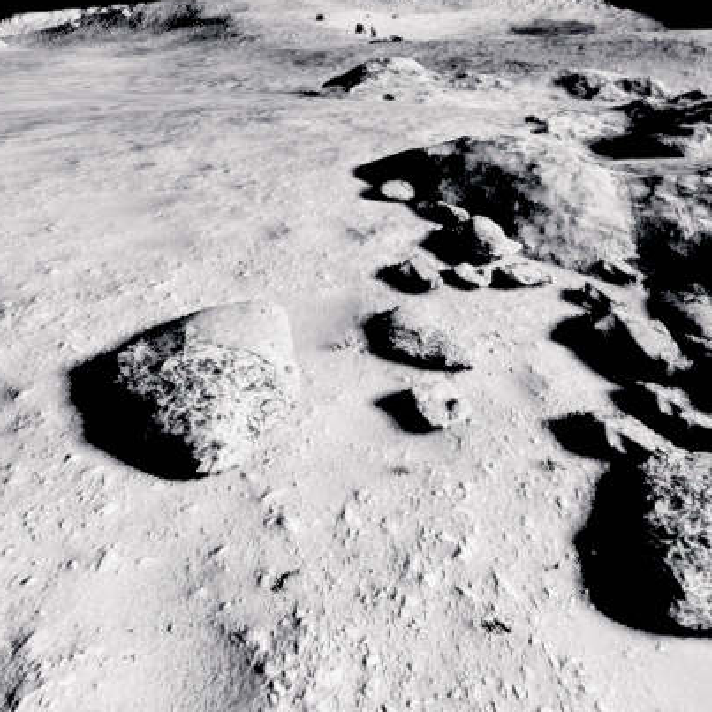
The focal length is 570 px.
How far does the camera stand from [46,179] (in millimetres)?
9240

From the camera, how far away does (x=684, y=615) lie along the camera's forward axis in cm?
324

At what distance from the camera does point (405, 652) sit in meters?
3.13

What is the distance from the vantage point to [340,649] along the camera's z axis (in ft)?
10.2

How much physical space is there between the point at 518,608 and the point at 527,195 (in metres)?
6.82

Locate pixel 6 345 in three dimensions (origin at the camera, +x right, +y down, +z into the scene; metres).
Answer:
(-2.83, -0.14, 5.11)

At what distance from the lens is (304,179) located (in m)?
10.2

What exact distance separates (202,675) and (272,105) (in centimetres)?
2264

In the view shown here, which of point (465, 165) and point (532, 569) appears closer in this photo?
point (532, 569)

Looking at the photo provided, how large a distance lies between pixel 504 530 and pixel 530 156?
7.59 metres

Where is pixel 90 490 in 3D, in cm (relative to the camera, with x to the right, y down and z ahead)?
(-160, 79, 388)

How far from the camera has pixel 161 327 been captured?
5.48m

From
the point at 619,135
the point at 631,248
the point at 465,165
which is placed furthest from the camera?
the point at 619,135

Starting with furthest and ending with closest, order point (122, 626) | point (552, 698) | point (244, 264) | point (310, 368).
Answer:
point (244, 264) > point (310, 368) > point (122, 626) > point (552, 698)

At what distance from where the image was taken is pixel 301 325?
5.68m

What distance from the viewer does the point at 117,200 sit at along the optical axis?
8.45m

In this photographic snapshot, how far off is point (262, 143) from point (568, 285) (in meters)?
8.29

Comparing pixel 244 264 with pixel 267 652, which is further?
pixel 244 264

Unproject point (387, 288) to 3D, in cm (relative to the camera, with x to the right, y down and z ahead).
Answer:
(40, -81, 656)

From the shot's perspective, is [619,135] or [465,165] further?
[619,135]

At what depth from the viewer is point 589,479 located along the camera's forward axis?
4.26m

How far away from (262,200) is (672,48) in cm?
5022

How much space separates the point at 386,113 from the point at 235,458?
744 inches
